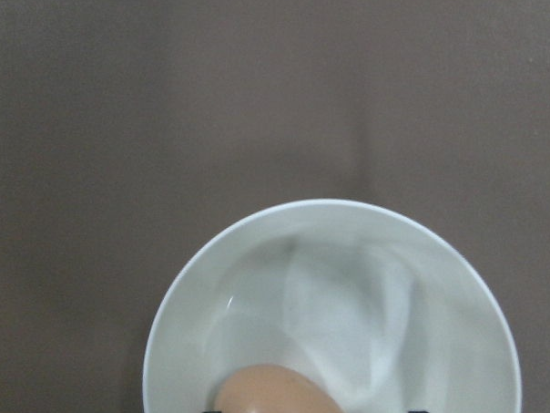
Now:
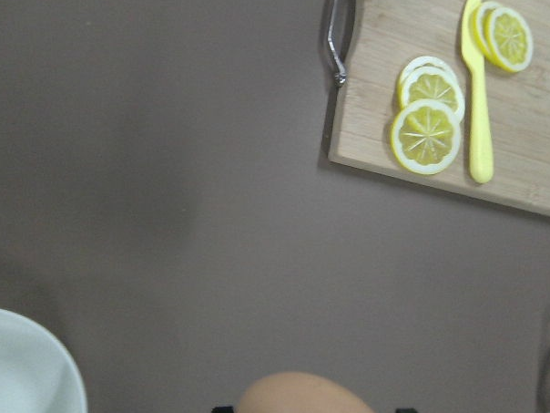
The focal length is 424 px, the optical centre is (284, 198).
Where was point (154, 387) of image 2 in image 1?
[533, 327]
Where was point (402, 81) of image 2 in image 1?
out of view
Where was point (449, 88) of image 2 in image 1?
out of view
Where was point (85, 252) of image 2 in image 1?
[400, 139]
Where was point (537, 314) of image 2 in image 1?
out of view
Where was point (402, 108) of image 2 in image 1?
out of view
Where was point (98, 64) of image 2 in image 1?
out of view
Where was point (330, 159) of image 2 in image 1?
out of view
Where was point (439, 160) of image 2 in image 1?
out of view
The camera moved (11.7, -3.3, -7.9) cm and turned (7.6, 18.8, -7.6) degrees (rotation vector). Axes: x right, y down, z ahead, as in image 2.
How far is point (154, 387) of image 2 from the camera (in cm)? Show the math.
Match in image 1: (533, 327)
Lens distortion: small
Corrected for the turn = (533, 327) rotated by (-7.6, -18.8, 7.6) degrees = (359, 393)
Disparity in x = 359 - 154 = 205 px
Pixels from centre = 359 - 284 = 75 px
Depth = (focal length · move right - pixels from centre · move ahead) / disparity = (424 · 11.7 - 75 · (-7.9)) / 205 = (4960.8 - (-592.5)) / 205 = 5553.3 / 205 = 27.1 cm
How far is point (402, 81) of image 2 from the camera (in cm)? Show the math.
Match in image 1: out of view, so can't triangulate
Depth ≈ 33.5 cm
